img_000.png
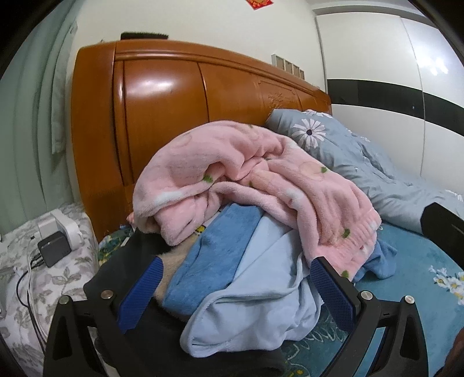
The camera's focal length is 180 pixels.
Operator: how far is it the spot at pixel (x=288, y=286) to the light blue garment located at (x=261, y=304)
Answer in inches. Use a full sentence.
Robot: Measured in 3D, the distance from the spot at pixel (x=288, y=286) to the light blue garment located at (x=261, y=304) is 1.6 inches.
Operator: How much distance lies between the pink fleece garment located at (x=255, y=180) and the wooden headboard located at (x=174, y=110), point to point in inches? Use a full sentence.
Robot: Between the pink fleece garment located at (x=255, y=180) and the wooden headboard located at (x=174, y=110), the distance is 14.1 inches.
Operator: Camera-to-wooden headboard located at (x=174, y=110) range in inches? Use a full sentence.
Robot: The photo places the wooden headboard located at (x=174, y=110) at a depth of 17.2 inches.
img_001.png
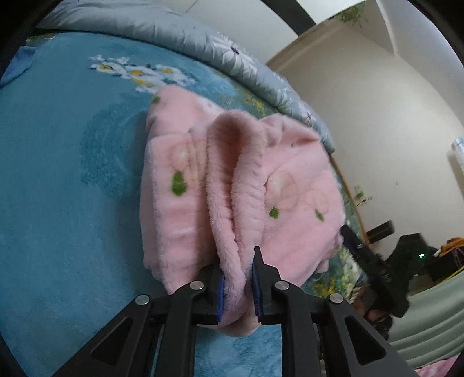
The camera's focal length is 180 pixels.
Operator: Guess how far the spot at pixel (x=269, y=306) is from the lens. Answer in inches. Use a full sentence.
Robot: Measured from the camera, the spot at pixel (x=269, y=306) is 2.8 inches away.
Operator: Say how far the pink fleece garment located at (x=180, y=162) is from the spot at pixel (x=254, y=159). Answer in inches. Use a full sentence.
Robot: In the real scene, the pink fleece garment located at (x=180, y=162) and the spot at pixel (x=254, y=159) are separated by 2.0 inches, point to point.
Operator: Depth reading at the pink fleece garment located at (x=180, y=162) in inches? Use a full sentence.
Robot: The distance from the camera to the pink fleece garment located at (x=180, y=162) comes out to 4.6 inches.
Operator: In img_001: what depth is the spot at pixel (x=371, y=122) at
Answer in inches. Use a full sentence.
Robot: Seen from the camera, the spot at pixel (x=371, y=122) lies at a depth of 60.5 inches.
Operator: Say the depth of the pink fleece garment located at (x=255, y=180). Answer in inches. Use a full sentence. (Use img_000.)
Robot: The depth of the pink fleece garment located at (x=255, y=180) is 10.0 inches.
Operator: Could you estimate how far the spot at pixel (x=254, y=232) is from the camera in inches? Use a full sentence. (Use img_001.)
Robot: The photo places the spot at pixel (x=254, y=232) at a depth of 4.3 inches.
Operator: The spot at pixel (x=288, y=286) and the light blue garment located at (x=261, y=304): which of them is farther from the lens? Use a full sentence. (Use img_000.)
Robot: Between the spot at pixel (x=288, y=286) and the light blue garment located at (x=261, y=304), the greater distance from the camera belongs to the spot at pixel (x=288, y=286).
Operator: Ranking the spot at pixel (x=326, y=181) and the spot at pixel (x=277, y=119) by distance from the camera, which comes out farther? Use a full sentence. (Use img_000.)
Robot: Of the pair the spot at pixel (x=326, y=181) and the spot at pixel (x=277, y=119), the one farther out is the spot at pixel (x=277, y=119).
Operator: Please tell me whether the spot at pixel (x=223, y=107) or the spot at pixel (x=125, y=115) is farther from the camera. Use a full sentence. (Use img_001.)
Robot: For the spot at pixel (x=223, y=107) versus the spot at pixel (x=125, y=115), the deeper object is the spot at pixel (x=223, y=107).
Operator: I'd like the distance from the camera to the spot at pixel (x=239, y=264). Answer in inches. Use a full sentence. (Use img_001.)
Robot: The camera depth at the spot at pixel (x=239, y=264) is 3.9 inches.
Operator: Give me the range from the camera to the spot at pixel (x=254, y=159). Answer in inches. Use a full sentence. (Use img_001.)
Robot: The camera is separated from the spot at pixel (x=254, y=159) by 4.6 inches.
